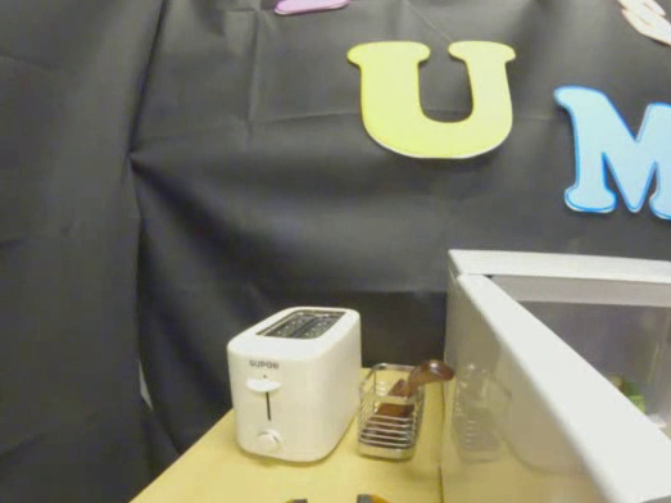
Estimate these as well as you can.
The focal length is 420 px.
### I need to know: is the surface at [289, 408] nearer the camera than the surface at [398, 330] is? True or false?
True.

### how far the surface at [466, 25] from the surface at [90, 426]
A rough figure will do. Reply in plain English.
The surface at [466, 25] and the surface at [90, 426] are 1284 mm apart.

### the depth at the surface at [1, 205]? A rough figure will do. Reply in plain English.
The surface at [1, 205] is at a depth of 547 mm.

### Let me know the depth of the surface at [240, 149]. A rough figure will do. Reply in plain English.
In camera coordinates, the surface at [240, 149] has a depth of 826 mm.

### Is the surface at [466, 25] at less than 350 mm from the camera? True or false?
False.

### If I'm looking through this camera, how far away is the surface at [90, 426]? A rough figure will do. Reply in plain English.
By my estimate, the surface at [90, 426] is 663 mm from the camera.

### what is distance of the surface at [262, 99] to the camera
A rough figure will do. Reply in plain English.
From where the picture was taken, the surface at [262, 99] is about 833 mm away.

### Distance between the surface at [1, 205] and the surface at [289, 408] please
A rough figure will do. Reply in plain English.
Between the surface at [1, 205] and the surface at [289, 408], the distance is 631 mm.

